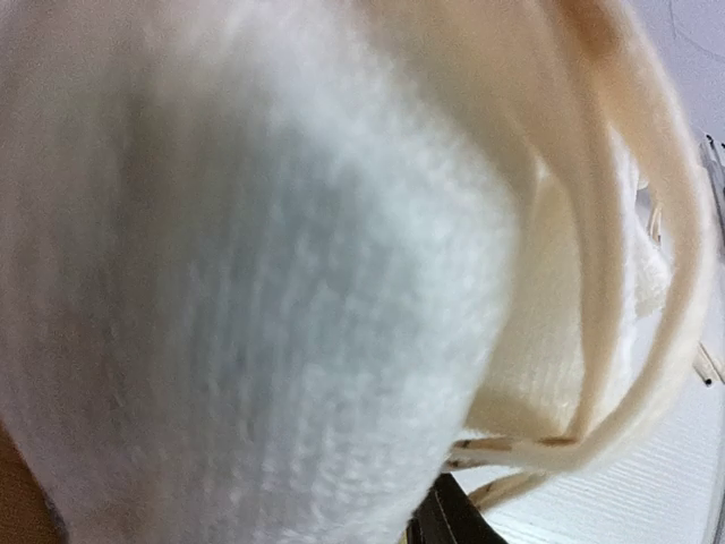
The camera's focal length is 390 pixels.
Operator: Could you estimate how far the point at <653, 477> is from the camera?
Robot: about 16.3 cm
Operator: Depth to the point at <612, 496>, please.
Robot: about 16.2 cm
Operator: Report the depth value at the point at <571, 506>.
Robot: about 16.4 cm
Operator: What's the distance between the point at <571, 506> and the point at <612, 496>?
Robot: about 2.9 cm
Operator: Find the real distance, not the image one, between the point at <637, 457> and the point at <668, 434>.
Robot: about 3.3 cm
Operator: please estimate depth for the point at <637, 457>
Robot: about 17.4 cm
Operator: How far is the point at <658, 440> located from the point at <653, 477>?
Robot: about 2.6 cm
